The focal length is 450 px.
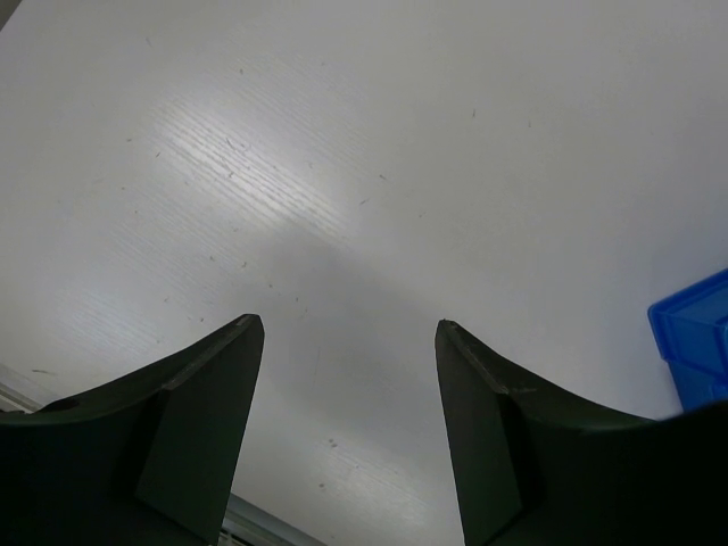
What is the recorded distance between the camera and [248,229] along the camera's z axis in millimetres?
362

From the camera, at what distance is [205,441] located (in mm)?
101

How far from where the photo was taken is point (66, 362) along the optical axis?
0.353 m

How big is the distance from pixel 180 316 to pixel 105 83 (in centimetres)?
18.7

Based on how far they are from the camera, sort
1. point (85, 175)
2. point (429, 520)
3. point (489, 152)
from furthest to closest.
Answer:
point (429, 520), point (489, 152), point (85, 175)

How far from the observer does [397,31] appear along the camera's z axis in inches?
14.28

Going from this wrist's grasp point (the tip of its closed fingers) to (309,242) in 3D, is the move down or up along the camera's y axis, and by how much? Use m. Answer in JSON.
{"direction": "up", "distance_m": 0.045}

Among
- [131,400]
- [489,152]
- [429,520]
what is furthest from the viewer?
[429,520]

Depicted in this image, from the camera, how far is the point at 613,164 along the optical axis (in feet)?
1.319

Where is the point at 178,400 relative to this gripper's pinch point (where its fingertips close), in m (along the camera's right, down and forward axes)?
(-0.030, 0.007, -0.063)

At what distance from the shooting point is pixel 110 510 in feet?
0.222

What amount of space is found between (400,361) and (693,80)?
36.9 centimetres

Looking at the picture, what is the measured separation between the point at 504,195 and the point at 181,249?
0.904ft

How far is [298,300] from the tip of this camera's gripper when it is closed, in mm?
230

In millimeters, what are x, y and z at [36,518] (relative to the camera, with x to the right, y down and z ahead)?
(-41, 30, 55)

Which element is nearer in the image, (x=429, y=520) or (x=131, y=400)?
(x=131, y=400)

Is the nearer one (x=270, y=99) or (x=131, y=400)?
(x=131, y=400)

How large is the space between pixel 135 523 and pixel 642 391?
47.8 cm

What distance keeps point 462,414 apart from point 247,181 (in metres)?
0.299

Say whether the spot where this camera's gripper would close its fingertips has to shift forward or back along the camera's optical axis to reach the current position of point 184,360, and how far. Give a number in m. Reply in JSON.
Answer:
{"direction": "back", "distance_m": 0.047}

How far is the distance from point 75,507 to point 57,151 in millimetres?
359

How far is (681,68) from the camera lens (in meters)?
0.401

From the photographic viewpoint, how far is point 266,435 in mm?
383

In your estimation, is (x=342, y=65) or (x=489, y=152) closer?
(x=342, y=65)

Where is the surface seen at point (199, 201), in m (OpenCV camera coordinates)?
(-0.131, -0.060, 0.354)

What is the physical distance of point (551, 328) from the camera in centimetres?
41.0

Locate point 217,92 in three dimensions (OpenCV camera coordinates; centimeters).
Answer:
(-11.5, -14.4, 34.8)
